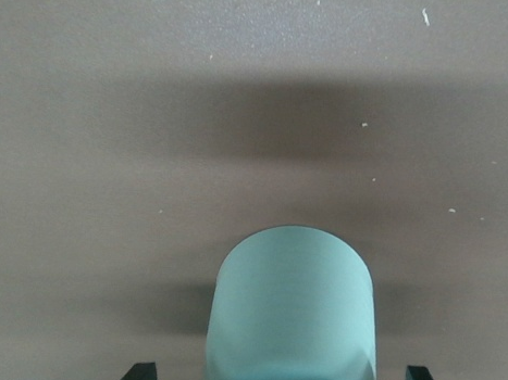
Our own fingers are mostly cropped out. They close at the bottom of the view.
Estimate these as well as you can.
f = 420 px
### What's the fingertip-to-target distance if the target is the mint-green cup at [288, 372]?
Around 4.5 centimetres to the mint-green cup at [288, 372].

